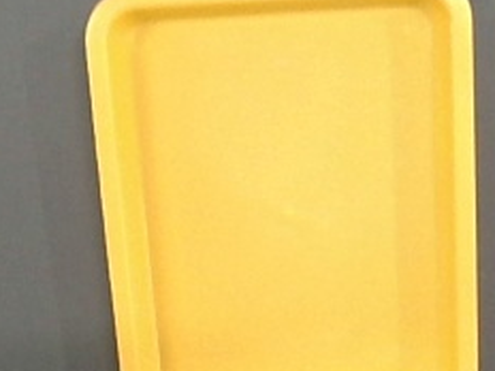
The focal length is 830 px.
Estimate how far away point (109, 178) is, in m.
0.58
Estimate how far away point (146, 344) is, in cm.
62.4
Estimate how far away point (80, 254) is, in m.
0.63
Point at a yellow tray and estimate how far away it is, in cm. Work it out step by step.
Pixel: (284, 120)
Edge pixels: (105, 216), (474, 195)
Size in the image = sqrt((474 - 105)^2 + (216 - 195)^2) = 370 px
Real size: about 26.3 cm
Distance = focal length * real size / size in the image = 830 * 26.3 / 370 = 59.0 cm
